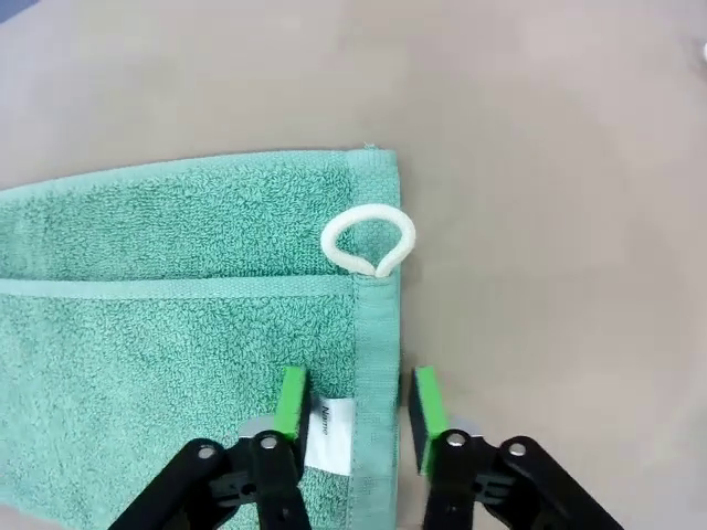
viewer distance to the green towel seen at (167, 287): 15 centimeters
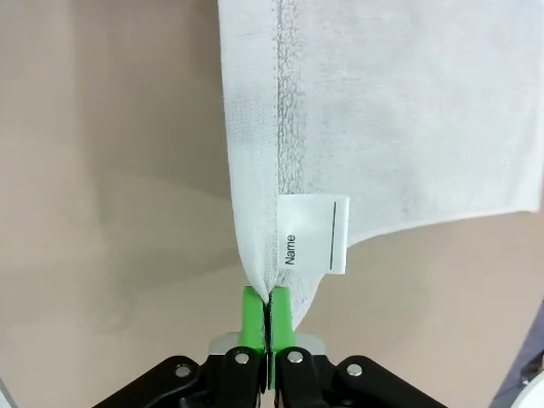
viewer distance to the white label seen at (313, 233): 15 centimeters
